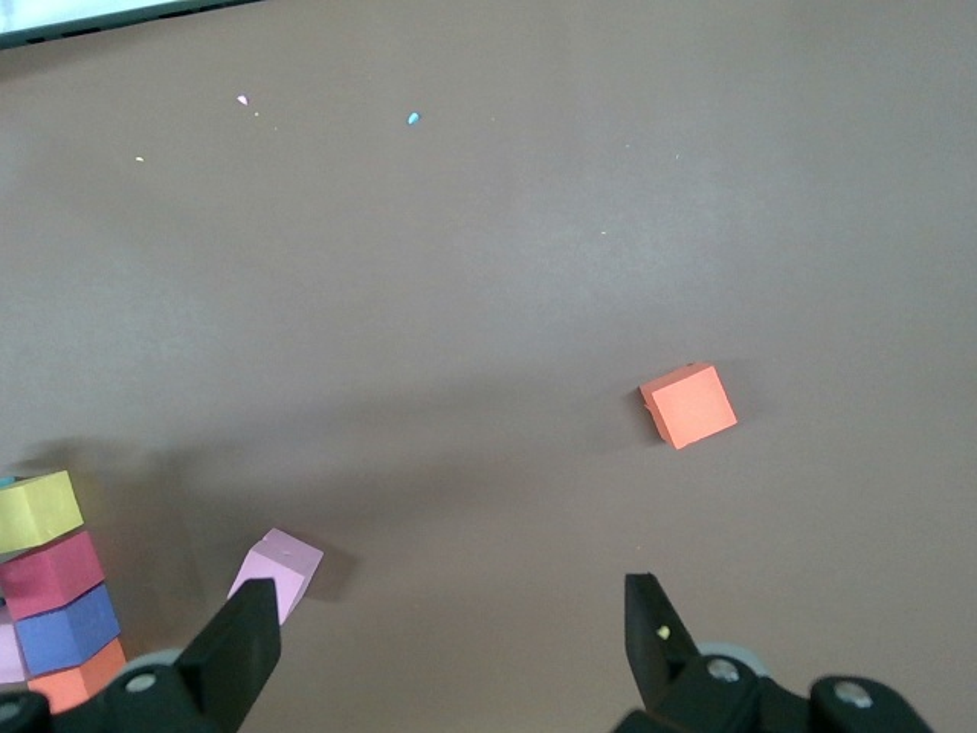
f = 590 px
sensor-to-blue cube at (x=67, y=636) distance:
598mm.
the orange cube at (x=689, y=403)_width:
66mm.
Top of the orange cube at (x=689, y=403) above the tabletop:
59mm.
